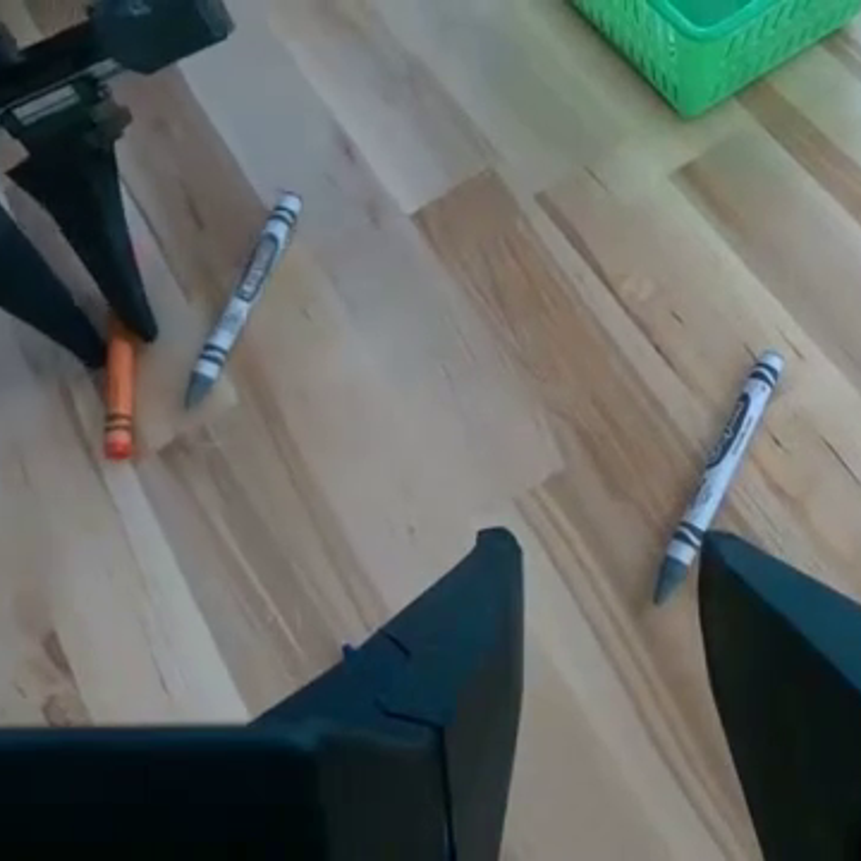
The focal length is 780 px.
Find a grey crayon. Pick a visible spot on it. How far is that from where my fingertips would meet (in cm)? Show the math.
Where the fingertips would meet: pixel (622, 562), depth ≈ 10.9 cm
Grey crayon: pixel (728, 455), depth ≈ 25.3 cm
Ahead = object depth − fingertip depth = 25.3 − 10.9 = 14.4 cm
Right of the fingertips ≈ 4.8 cm
Down from the fingertips ≈ -1.0 cm
Distance = √(ahead² + right² + down²) = √(14.4² + 4.8² + (-1.0)²) = 15.2 cm
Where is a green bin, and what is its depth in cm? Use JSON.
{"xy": [701, 46], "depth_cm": 25.3}
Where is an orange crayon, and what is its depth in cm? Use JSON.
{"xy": [120, 343], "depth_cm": 28.4}
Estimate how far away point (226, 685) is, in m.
0.24
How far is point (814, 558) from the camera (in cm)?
24.4
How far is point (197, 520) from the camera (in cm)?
26.4
